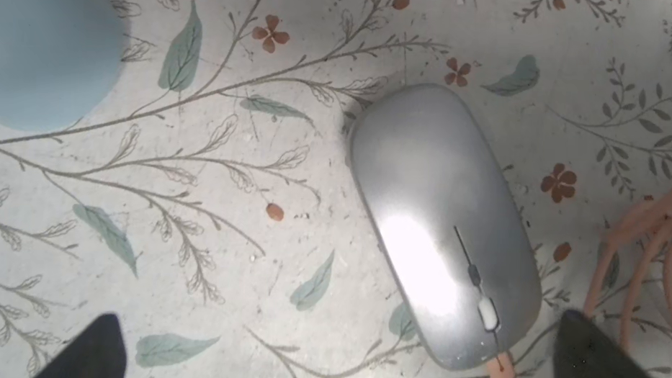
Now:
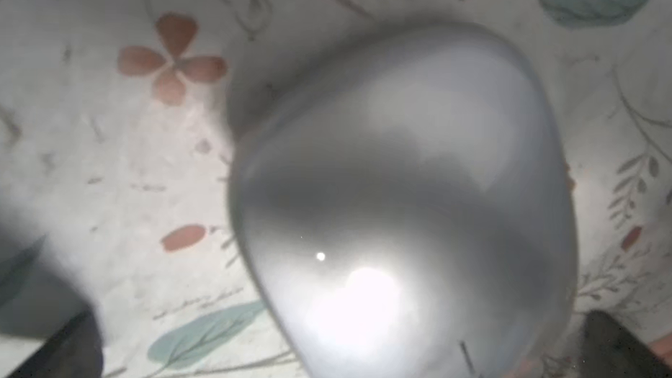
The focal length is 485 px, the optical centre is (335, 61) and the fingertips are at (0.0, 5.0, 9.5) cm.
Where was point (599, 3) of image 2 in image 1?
[517, 81]
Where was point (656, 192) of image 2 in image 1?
[638, 168]
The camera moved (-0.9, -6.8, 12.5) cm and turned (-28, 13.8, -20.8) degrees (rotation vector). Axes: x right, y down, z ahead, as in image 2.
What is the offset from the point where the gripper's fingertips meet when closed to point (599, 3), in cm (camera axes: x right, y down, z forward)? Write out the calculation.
Same point in image 1: (517, 81)
Lens distortion: small
With the camera's turn undone = (517, 81) rotated by (28, -13.8, 20.8) degrees = (426, -114)
Shift in x = 426 − 599 = -173 px
Pixels from centre = 426 − 335 = 91 px
Depth = (focal length × move right − pixels from centre × move ahead) ÷ shift = (485 × (-0.9) − 91 × 12.5) ÷ (-173) = (-436.5 − 1137.5) ÷ (-173) = -1574 ÷ (-173) = 9.1 cm
Right of the camera = (x − centre x) × depth ÷ focal length = (599 − 335) × 9.1 ÷ 485 = 5.0 cm
Down from the camera = (y − centre y) × depth ÷ focal length = (3 − 61) × 9.1 ÷ 485 = -1.1 cm
Offset = (right, down, depth) − fingertips = (5.0, -1.1, 9.1) − (0.0, 5.0, 9.5) = (5.0, -6.1, -0.4) cm
If I closed now, would that point be between the fingertips? no
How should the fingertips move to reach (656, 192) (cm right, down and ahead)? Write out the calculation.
Same point in image 1: (638, 168)
Lens distortion: small
With the camera's turn undone = (638, 168) rotated by (28, -13.8, 20.8) degrees = (480, 1)
Shift in y = 1 − 192 = -191 px
Pixels from centre = 1 − 61 = -60 px
Depth = (focal length × move down − pixels from centre × move ahead) ÷ shift = (485 × (-6.8) − (-60) × 12.5) ÷ (-191) = (-3298 − (-750)) ÷ (-191) = -2548 ÷ (-191) = 13.3 cm
Right of the camera ≈ 8.8 cm
Down from the camera ≈ 3.4 cm
Offset = (right, down, depth) − fingertips = (8.8, 3.4, 13.3) − (0.0, 5.0, 9.5) = (8.8, -1.6, 3.8) cm
If I closed now, would that point be between the fingertips? no
